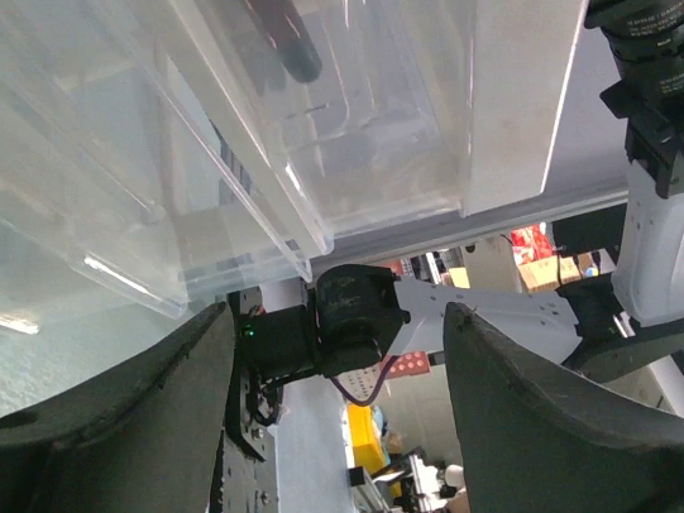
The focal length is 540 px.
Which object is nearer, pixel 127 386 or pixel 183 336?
pixel 127 386

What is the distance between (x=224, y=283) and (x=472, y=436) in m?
0.14

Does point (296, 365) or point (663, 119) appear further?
point (296, 365)

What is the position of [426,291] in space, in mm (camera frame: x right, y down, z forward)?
(81, 33, 521)

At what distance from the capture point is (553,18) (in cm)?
11.3

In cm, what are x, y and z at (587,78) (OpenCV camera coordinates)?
(31.3, -22.7, 68.4)

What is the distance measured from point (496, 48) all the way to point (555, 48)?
0.01 meters

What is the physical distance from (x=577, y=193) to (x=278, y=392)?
22.32 inches

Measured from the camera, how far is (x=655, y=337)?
0.53 metres

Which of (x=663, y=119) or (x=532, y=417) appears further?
(x=663, y=119)

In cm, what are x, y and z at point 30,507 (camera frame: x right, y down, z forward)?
(-3.2, 2.6, 5.6)

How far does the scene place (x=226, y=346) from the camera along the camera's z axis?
140mm

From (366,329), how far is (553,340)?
192 mm

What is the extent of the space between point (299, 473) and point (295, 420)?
0.06 metres

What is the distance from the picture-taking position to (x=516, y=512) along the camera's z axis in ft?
0.28

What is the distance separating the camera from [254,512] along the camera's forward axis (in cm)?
44.3

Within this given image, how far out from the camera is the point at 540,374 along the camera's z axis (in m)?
0.09

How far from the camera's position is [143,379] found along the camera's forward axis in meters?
0.09

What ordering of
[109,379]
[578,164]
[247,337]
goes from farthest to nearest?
1. [578,164]
2. [247,337]
3. [109,379]

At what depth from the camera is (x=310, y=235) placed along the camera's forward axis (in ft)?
0.64

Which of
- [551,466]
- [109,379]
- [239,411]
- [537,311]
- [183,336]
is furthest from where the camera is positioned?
[537,311]

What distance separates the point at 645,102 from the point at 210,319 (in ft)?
1.17

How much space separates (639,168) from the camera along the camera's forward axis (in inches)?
16.85
